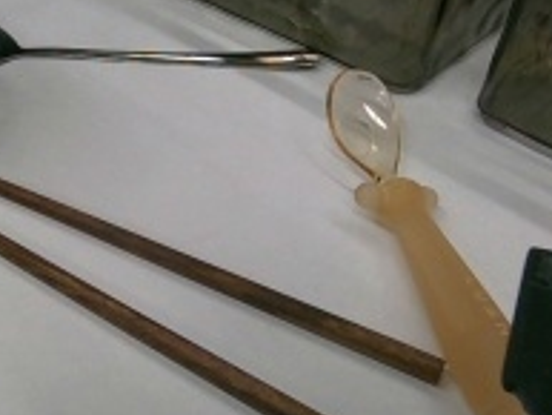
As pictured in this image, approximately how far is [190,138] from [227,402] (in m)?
0.106

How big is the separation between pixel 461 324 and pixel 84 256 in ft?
0.357

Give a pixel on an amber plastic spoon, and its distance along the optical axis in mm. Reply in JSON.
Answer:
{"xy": [427, 261], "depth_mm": 180}

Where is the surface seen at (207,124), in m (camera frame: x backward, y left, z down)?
(-0.237, 0.027, -0.031)

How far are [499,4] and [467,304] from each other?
0.491ft

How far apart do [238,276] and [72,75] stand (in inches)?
5.07

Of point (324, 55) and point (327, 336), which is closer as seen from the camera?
point (327, 336)

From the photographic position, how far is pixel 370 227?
20.4cm

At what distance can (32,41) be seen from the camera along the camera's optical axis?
0.276m

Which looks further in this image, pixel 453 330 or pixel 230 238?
pixel 230 238

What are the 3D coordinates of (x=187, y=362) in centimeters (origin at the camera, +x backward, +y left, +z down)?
(-16.6, 2.4, 4.2)

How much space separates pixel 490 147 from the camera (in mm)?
233

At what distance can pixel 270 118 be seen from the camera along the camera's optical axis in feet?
0.787

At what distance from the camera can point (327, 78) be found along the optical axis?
0.845ft

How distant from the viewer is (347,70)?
0.261 metres

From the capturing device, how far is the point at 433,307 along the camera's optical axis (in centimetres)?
16.9

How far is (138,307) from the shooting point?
0.584 ft

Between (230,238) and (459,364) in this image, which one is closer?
(459,364)
